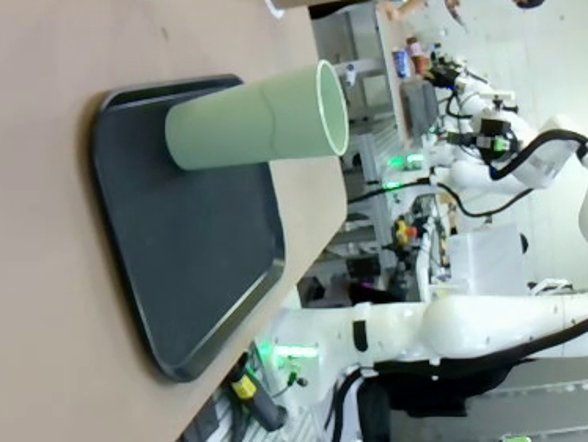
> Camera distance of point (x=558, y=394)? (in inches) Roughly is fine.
155 inches
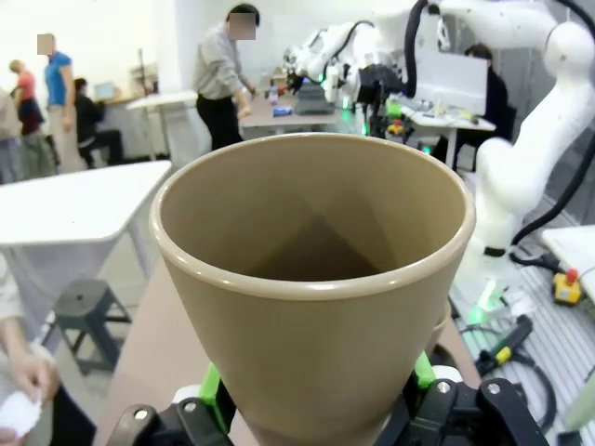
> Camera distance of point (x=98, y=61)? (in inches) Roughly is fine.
133 inches
